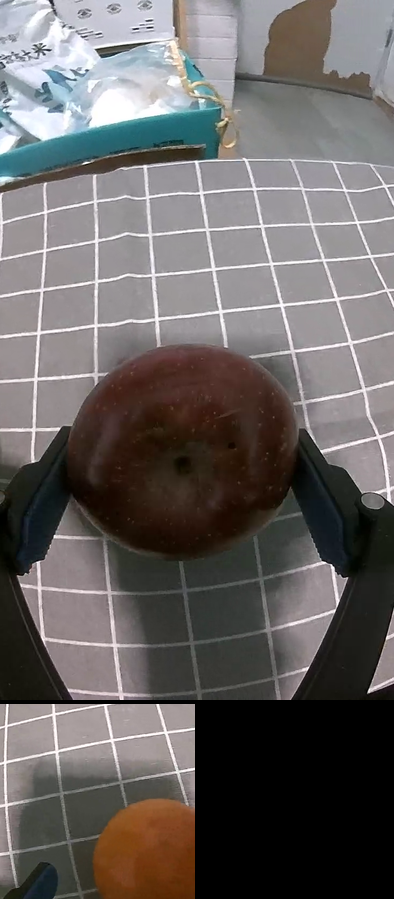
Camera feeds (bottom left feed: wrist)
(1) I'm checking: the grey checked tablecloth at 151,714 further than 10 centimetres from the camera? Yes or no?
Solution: yes
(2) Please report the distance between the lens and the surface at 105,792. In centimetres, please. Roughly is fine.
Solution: 15 centimetres
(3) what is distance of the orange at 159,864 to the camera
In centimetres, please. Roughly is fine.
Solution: 9 centimetres
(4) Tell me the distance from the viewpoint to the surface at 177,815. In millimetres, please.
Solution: 92 millimetres
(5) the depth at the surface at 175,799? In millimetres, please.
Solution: 147 millimetres
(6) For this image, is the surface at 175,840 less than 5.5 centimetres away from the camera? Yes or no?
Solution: no
